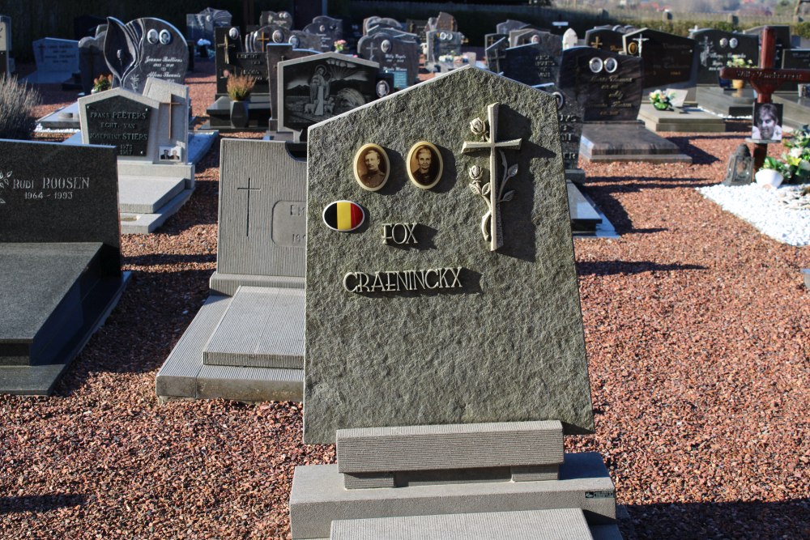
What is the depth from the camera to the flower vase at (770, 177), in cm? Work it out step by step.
Opposite edges: (754, 176), (783, 179)
True size parallel to the image plane ~ 34.9 cm
Apparent size = sqrt((783 - 754)**2 + (179 - 176)**2) = 29 px
Focal length ~ 870 px
Depth = focal length * true size / apparent size = 870 * 34.9 / 29 = 1047.0 cm
